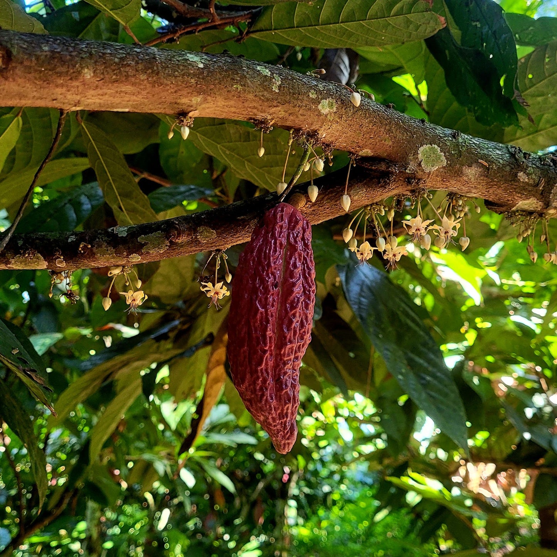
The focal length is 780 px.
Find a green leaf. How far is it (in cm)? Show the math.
Position in the image: (404, 345)
Opposite edges: (351, 263), (466, 445)
Span in the image = √((466 − 351)² + (445 − 263)²) = 215 px
Real span ≈ 18.3 cm
Distance from the camera = focal length × real span ÷ span in the image = 780 × 18.3 ÷ 215 = 66.4 cm
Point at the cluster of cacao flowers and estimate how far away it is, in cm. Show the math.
Position in the image: (410, 226)
Opposite edges: (344, 239), (478, 209)
Span in the image = √((478 − 344)² + (239 − 209)²) = 137 px
Real span ≈ 9.1 cm
Distance from the camera = focal length × real span ÷ span in the image = 780 × 9.1 ÷ 137 = 51.8 cm
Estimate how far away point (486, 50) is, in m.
0.542
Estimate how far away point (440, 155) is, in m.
0.470
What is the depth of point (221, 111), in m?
0.399
